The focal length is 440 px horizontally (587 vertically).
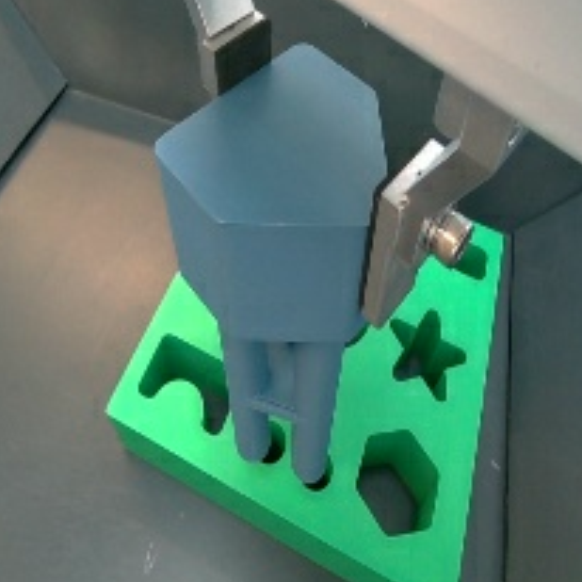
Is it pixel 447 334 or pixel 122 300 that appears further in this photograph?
pixel 122 300

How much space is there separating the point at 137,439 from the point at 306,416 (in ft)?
0.479

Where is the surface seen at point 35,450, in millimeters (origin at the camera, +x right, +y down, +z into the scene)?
(-188, 88, 319)

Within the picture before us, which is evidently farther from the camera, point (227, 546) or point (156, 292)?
point (156, 292)

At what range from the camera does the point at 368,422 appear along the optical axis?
0.945 feet

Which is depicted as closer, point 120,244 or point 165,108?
point 120,244

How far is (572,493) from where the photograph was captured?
286mm

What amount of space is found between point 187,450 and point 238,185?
178mm

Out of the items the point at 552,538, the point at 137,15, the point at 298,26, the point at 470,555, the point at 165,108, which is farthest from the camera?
the point at 165,108

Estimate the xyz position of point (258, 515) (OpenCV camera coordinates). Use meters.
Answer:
(-0.021, 0.109, 0.281)

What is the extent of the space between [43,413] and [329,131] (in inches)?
11.58

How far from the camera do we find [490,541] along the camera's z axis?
0.307 meters

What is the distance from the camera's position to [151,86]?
46.8 cm

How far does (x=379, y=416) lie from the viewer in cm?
29.0

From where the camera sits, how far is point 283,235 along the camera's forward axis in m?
0.129

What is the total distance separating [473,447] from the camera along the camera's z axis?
0.931 ft

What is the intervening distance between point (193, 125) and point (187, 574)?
9.19 inches

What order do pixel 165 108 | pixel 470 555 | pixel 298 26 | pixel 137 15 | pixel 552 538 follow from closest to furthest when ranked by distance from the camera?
pixel 552 538, pixel 470 555, pixel 298 26, pixel 137 15, pixel 165 108

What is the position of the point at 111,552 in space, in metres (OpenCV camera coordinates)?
(-0.121, 0.133, 0.292)

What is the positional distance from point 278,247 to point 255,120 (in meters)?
0.039

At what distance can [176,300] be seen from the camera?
322 millimetres

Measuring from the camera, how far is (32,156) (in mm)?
449

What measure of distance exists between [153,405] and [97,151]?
263mm
